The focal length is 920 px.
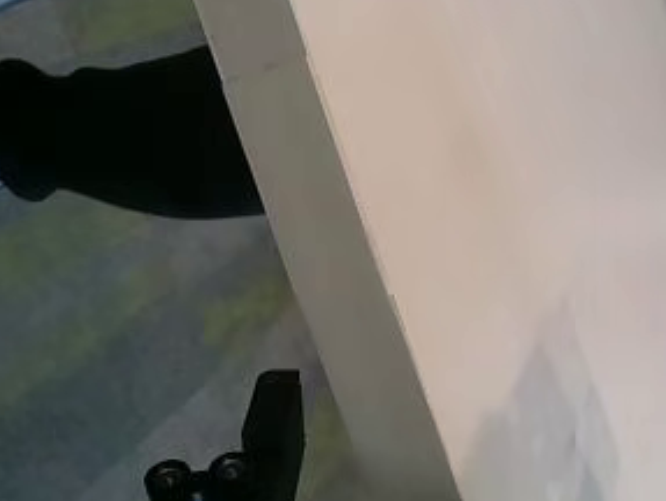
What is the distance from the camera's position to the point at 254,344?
1.333 m

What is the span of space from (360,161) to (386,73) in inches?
0.72

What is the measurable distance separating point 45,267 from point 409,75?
3.170 feet

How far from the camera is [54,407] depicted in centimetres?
104.3

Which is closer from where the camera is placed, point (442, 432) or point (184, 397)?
point (442, 432)

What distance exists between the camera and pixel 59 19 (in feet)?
3.734

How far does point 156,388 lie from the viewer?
1167mm

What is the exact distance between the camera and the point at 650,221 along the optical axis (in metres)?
0.283

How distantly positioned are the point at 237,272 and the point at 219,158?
600 millimetres

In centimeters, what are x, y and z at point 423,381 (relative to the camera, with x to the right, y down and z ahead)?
(1.4, 2.0, 14.5)

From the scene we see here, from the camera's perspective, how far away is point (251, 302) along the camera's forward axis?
1345mm

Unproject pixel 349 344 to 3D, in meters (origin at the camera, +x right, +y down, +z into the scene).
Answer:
(0.003, 0.015, 0.149)

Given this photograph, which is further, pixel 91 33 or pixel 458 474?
pixel 91 33

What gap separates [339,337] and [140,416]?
103.0cm

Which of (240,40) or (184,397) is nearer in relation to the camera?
(240,40)

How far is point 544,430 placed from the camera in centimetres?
18.0

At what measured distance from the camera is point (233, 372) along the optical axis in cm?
128.6

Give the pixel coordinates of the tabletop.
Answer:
[451, 126]
